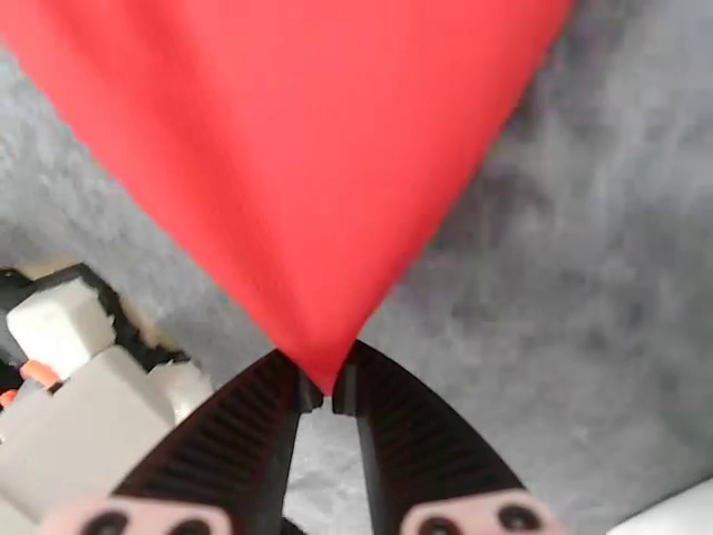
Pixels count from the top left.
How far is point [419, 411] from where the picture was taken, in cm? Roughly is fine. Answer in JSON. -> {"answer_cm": 10}
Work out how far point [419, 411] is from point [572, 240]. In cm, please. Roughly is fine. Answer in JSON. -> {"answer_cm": 5}
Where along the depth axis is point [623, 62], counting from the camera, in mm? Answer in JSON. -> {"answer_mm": 81}
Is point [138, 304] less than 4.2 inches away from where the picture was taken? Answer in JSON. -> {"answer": false}
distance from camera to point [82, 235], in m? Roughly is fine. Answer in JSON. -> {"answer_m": 0.18}
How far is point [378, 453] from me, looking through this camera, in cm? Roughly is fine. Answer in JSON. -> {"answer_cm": 9}
